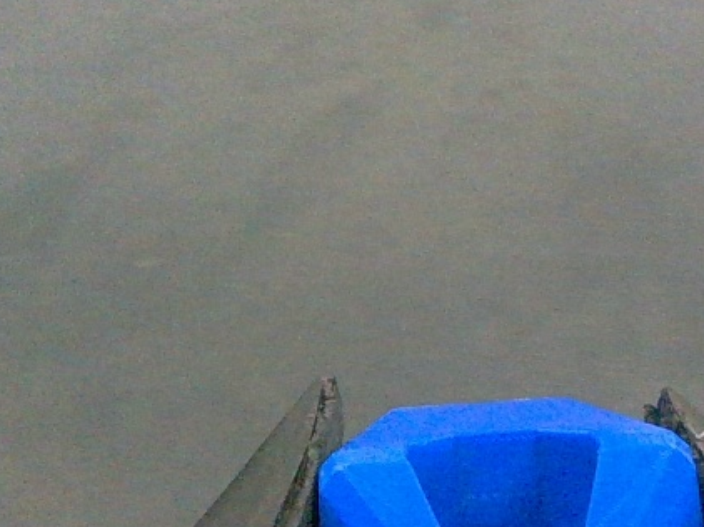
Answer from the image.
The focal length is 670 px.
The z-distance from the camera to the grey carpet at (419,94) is 58.0 cm.
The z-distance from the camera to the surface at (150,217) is 53.8 cm.
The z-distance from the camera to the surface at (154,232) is 52.7 cm.
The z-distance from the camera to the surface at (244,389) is 42.3 cm.
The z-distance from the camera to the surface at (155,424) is 41.6 cm.
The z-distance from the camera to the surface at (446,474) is 8.0 cm.
